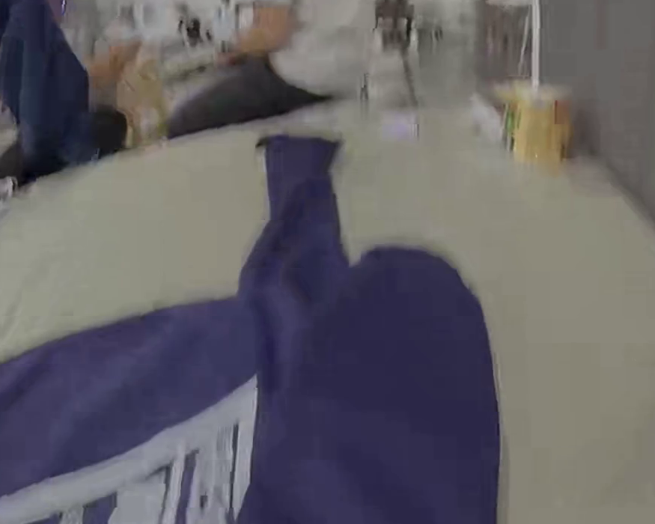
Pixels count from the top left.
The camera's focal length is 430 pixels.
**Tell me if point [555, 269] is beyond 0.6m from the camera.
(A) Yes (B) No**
B

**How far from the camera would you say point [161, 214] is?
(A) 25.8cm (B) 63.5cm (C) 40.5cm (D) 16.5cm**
B

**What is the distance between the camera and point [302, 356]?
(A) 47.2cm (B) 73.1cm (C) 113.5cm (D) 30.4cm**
D

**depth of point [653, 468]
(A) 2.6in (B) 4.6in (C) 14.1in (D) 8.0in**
D

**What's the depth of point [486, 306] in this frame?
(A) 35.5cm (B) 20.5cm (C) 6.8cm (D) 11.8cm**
A

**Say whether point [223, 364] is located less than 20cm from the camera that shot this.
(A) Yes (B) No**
B

